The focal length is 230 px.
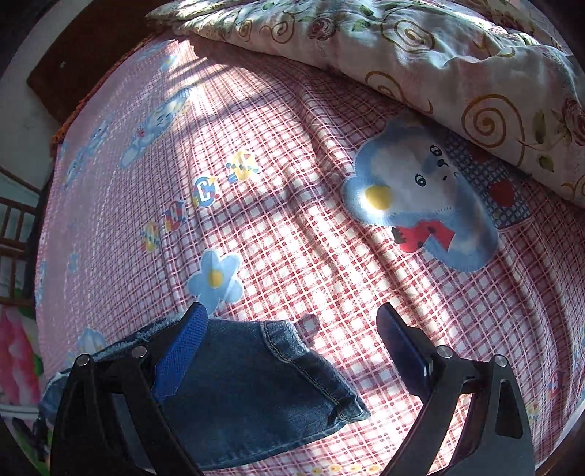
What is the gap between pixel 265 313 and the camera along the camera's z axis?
0.539 ft

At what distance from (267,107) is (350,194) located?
15.3cm

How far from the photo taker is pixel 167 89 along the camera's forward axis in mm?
336

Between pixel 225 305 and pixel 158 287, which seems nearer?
pixel 225 305

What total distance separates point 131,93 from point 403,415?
799 mm

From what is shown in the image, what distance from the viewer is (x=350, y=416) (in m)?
0.116

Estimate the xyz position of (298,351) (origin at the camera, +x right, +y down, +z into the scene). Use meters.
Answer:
(0.003, 0.063, 0.125)

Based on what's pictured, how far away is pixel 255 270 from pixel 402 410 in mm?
159

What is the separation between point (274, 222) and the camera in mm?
183

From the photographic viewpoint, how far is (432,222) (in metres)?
0.146

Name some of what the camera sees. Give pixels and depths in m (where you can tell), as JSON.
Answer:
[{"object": "pant leg", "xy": [255, 388], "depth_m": 0.143}, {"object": "floral quilt", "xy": [402, 48]}]

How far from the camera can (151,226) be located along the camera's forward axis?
227 millimetres

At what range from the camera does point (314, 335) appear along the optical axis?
0.151 metres

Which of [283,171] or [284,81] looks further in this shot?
[284,81]

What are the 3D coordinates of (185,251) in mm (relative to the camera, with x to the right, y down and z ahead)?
(-103, 6, 200)

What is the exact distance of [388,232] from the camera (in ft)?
0.498

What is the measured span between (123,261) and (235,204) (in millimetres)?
174
